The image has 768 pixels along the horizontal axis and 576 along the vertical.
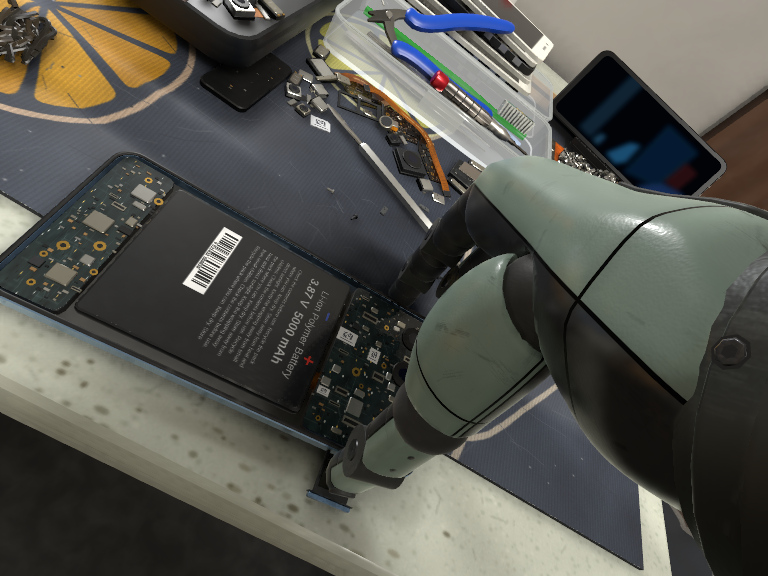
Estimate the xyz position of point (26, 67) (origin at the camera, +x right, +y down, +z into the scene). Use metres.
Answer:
(-0.151, -0.093, 0.180)

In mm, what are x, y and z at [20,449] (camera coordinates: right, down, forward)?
(-581, 258, 679)

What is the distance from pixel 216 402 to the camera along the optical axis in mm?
155

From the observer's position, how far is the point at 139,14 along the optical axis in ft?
0.710

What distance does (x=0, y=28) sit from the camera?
17.4cm

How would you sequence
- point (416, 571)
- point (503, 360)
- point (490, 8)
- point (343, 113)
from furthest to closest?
point (490, 8), point (343, 113), point (416, 571), point (503, 360)

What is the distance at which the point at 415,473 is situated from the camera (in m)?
0.181

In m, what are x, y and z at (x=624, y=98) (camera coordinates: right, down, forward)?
(0.238, -0.187, 0.420)

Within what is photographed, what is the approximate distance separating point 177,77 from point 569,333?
0.725 feet

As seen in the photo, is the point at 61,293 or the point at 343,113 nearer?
the point at 61,293

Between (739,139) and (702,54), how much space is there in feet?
0.423

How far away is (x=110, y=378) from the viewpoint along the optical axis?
142 millimetres

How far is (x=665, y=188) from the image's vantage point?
0.422m

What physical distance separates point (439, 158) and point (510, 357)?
23.3 centimetres

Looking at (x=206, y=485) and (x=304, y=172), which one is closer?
(x=206, y=485)

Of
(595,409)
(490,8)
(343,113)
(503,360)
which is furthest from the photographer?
(490,8)

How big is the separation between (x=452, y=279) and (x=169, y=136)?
144 millimetres

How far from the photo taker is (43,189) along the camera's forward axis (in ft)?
0.522

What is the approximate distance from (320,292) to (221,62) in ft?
0.436

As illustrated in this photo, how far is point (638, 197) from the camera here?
77 millimetres

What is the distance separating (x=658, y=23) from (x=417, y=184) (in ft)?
1.653

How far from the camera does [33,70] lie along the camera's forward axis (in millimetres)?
181

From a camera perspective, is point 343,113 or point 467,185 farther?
point 467,185
